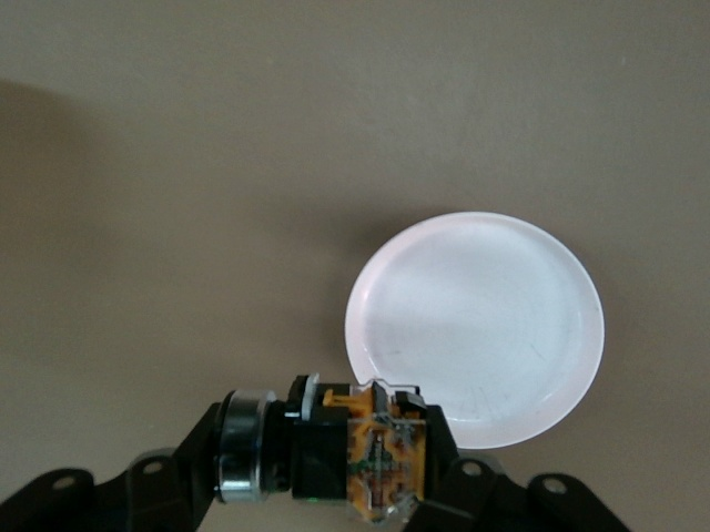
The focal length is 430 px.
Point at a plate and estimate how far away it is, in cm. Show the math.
Position in the image: (474, 309)
Endpoints: (374, 256), (585, 393)
Size in the image = √((585 - 374)² + (393 - 256)²) = 252 px
Actual size ≈ 18.2 cm
Depth = focal length · actual size / size in the image = 430 · 18.2 / 252 = 31.1 cm
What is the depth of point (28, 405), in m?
0.435
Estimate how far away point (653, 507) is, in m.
0.337
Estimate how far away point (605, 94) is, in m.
0.282
